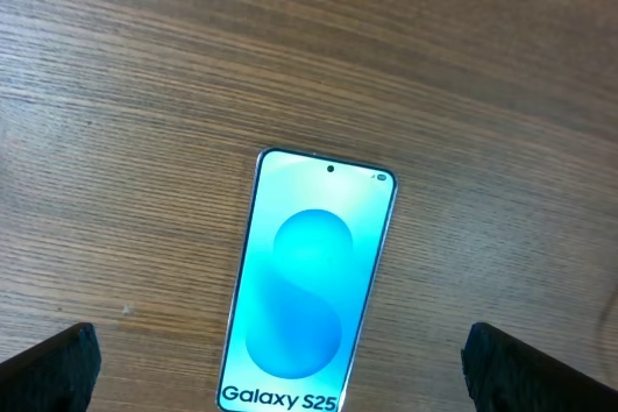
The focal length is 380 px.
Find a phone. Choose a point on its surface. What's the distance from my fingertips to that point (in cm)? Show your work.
Where the fingertips would meet: pixel (281, 344), depth ≈ 9.5 cm
Phone: pixel (324, 198), depth ≈ 18.7 cm
Forward = object depth − fingertip depth = 18.7 − 9.5 = 9.2 cm
Right of the fingertips ≈ 2.0 cm
Down from the fingertips ≈ -4.0 cm
Straight-line distance = √(forward² + right² + down²) = √(9.2² + 2.0² + (-4.0)²) = 10.2 cm
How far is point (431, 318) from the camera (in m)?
0.218
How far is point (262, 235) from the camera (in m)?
0.189
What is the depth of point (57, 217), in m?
0.182
